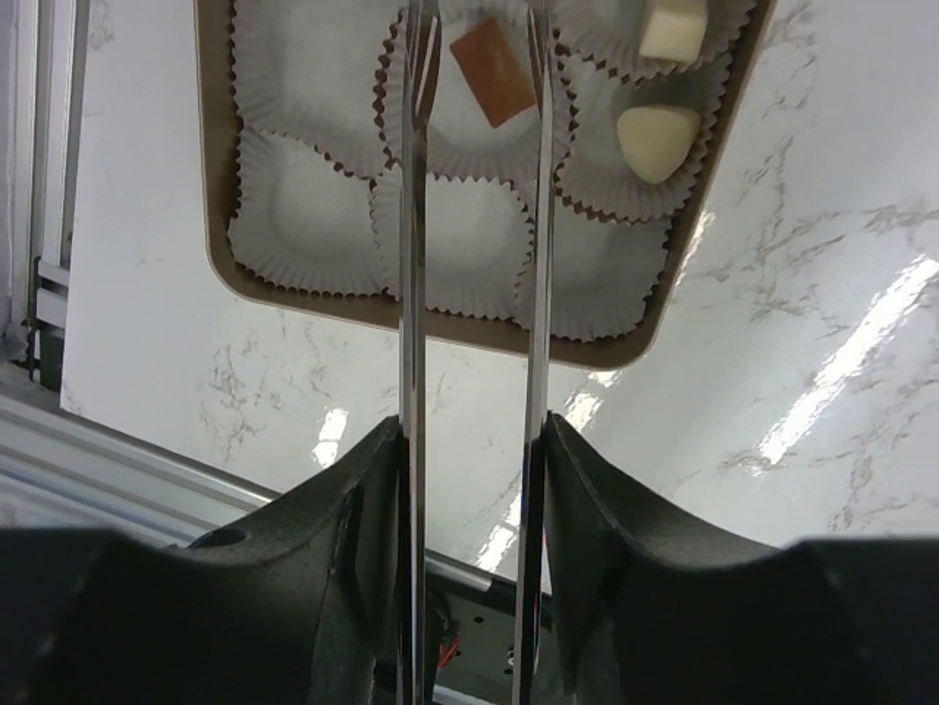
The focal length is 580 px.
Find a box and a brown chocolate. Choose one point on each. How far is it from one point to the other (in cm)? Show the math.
Box: at (376, 312), depth ≈ 25.2 cm
Brown chocolate: at (501, 87), depth ≈ 22.7 cm
Offset in the image plane ≈ 10.2 cm
Depth offset = 25.2 − 22.7 = 2.5 cm
Distance = √(offset in the image plane² + depth offset²) = √(10.2² + 2.5²) = 10.5 cm
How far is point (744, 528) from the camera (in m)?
0.342
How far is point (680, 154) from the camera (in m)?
0.225
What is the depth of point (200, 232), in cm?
28.6
